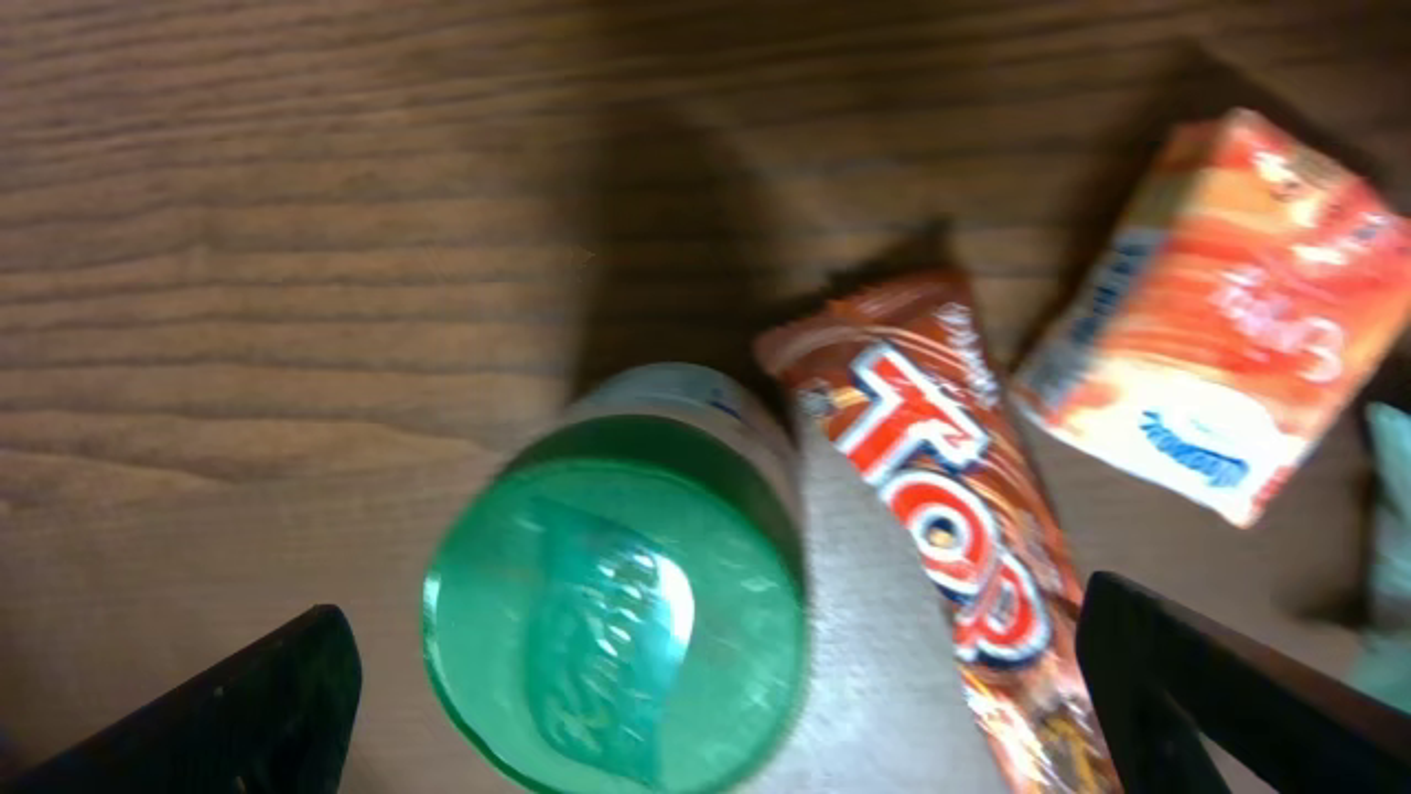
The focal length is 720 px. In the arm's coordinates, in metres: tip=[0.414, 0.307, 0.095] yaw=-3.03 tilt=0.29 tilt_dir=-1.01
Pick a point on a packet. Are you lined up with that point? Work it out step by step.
Packet: pixel (1198, 367)
Where the gripper would land: (710, 607)
Offset right in the picture ≈ 0.094 m
Offset up in the picture ≈ 0.033 m
Picture right, in the arm's axes = (cos(yaw), sin(yaw)) = (cos(-3.03), sin(-3.03)) = (-0.994, -0.111)
Picture up, in the arm's axes = (-sin(yaw), cos(yaw)) = (0.111, -0.994)
Move = offset right * picture right + offset up * picture up = 0.094 * (-0.994, -0.111) + 0.033 * (0.111, -0.994) = (-0.090, -0.043) m
New position = tip + move = (0.414, 0.307) + (-0.090, -0.043) = (0.324, 0.264) m
Length of the move = sqrt((-0.090)^2 + (-0.043)^2) = 0.100 m
Lined up (within 0.02 m)? 0.100 >= 0.02, so no
